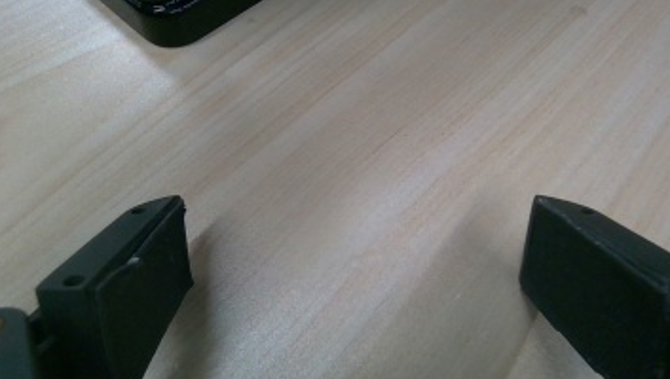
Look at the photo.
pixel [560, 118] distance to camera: 13.0 cm.
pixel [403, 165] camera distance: 11.9 cm.
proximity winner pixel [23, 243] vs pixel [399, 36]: Pixel [23, 243].
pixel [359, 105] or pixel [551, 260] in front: Pixel [551, 260].
